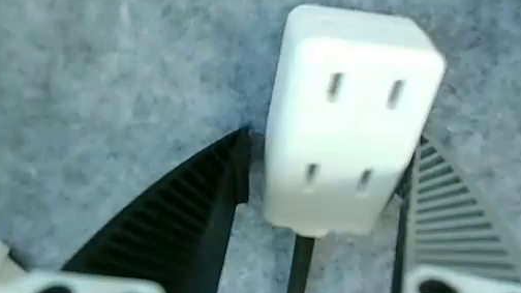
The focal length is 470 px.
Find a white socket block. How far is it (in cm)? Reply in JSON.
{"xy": [360, 75], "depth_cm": 9.5}
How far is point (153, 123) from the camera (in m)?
0.119
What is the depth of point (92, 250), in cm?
8.5
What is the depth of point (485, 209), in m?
0.093
